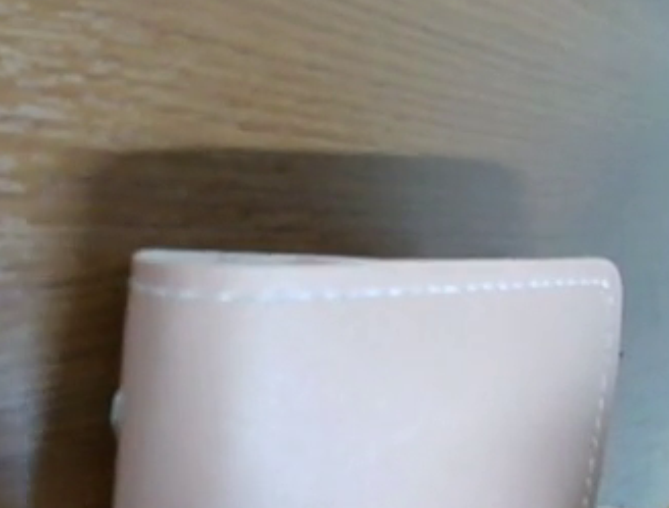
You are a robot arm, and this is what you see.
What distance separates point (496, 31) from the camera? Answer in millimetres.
126 mm
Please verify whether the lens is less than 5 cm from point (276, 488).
no
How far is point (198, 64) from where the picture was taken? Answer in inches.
3 in
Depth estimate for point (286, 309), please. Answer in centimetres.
8 cm
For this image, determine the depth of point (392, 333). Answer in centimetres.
8 cm
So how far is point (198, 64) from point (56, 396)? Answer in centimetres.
4 cm
